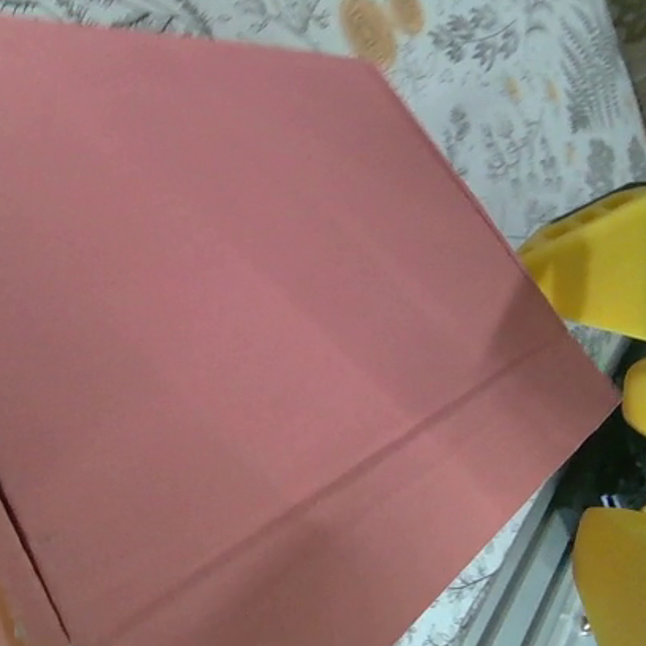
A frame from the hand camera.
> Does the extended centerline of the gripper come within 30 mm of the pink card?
yes
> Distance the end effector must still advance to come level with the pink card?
The fingertips would come level with the pink card after a forward move of 33 mm.
